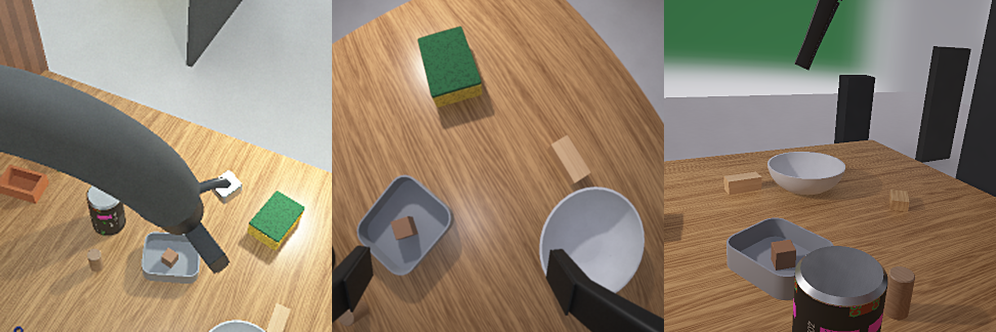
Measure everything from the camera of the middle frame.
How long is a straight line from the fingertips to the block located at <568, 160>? Approx. 26.3 cm.
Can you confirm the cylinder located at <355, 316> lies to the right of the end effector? No.
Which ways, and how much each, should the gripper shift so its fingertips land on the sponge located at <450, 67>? 1.6 cm to the left, 15.2 cm up, 27.0 cm forward.
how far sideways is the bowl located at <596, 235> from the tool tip 18.8 cm to the right.
